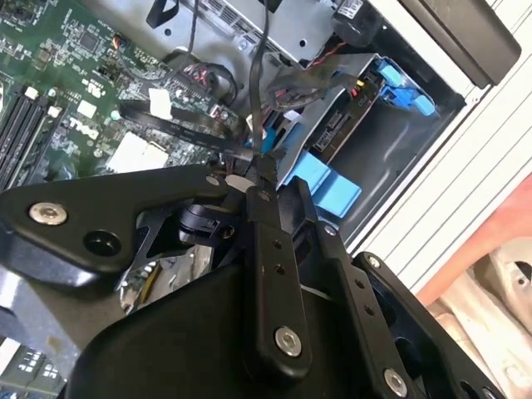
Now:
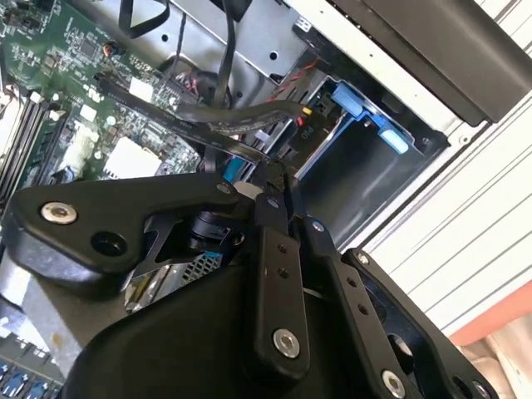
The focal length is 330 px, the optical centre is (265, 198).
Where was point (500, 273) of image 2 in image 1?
[455, 230]
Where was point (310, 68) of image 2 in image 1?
[330, 54]
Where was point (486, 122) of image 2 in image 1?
[489, 85]
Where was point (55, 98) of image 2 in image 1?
[51, 94]
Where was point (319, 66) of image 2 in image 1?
[342, 51]
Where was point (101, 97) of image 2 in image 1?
[102, 92]
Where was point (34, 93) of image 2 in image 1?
[30, 88]
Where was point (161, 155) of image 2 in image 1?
[167, 147]
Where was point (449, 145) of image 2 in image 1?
[465, 104]
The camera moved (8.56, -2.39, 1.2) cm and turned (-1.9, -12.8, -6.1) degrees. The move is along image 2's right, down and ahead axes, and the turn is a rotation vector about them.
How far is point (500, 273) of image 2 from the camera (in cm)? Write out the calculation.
In image 1: (455, 230)
Lens distortion: small
With the camera's turn undone = (455, 230) rotated by (1.9, 12.8, 6.1) degrees = (563, 251)
Disparity in x = 563 − 500 = 63 px
Pixels from centre = 563 − 265 = 298 px
Depth = (focal length × move right − pixels from centre × move ahead) / disparity = (330 × 8.56 − 298 × 1.2) / 63 = (2824.8 − 357.6) / 63 = 2467.2 / 63 = 39.2 cm
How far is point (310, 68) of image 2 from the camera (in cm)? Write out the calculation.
In image 1: (330, 54)
Lens distortion: small
With the camera's turn undone = (330, 54) rotated by (1.9, 12.8, 6.1) degrees = (431, 41)
Disparity in x = 431 − 310 = 121 px
Pixels from centre = 431 − 265 = 166 px
Depth = (focal length × move right − pixels from centre × move ahead) / disparity = (330 × 8.56 − 166 × 1.2) / 121 = (2824.8 − 199.2) / 121 = 2625.6 / 121 = 21.7 cm
